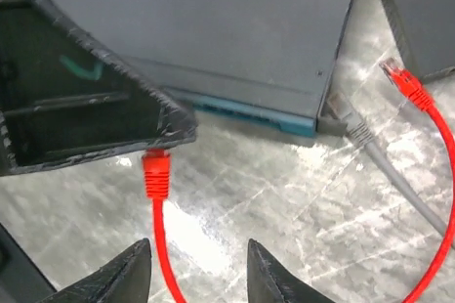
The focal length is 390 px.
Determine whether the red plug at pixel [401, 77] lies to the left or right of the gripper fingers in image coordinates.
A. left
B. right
B
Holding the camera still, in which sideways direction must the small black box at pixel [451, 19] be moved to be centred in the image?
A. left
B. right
A
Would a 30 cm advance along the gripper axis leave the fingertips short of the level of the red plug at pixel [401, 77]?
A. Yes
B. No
B
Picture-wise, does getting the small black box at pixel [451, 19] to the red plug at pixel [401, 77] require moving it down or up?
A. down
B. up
A
